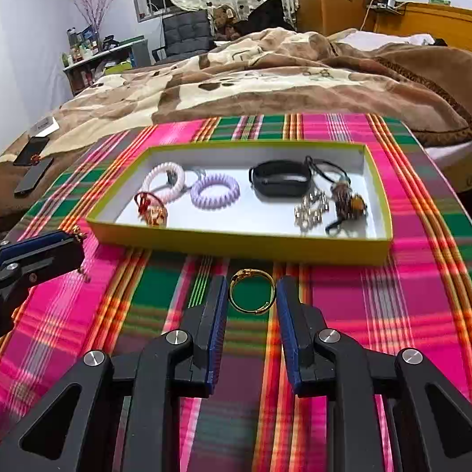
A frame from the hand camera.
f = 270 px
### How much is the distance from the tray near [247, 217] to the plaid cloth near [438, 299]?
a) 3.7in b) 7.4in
b

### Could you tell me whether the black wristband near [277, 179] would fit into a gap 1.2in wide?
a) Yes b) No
b

